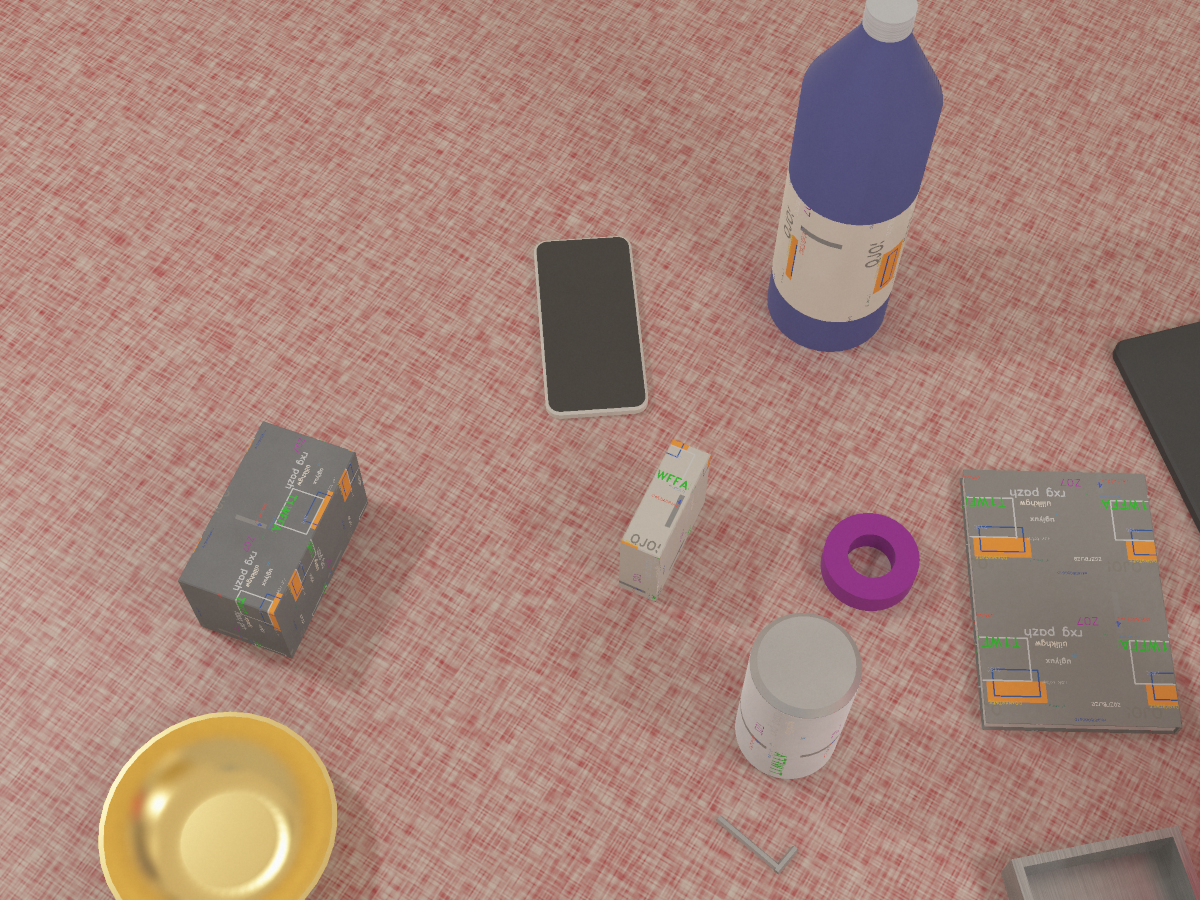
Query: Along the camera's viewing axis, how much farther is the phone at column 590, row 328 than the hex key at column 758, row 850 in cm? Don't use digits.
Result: Eighteen centimetres
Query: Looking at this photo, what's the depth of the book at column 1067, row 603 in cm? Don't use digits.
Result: One hundred thirteen centimetres
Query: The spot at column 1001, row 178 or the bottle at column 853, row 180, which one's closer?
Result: The bottle at column 853, row 180
